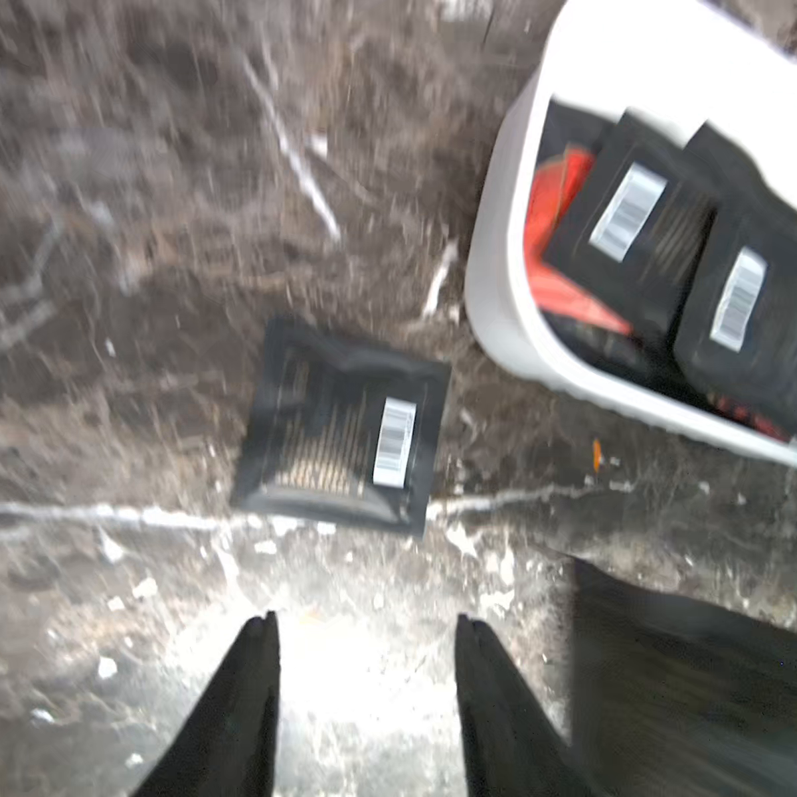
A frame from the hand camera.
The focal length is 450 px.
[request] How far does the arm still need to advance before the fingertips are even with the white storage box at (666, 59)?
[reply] 20.4 centimeters.
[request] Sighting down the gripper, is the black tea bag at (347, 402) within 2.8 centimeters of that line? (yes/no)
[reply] Yes.
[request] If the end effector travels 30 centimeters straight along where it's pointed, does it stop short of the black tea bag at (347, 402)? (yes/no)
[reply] No.
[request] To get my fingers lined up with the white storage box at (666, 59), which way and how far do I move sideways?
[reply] Right: 14.3 centimeters.
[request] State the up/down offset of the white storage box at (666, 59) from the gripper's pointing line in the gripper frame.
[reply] Up: 12.4 centimeters.
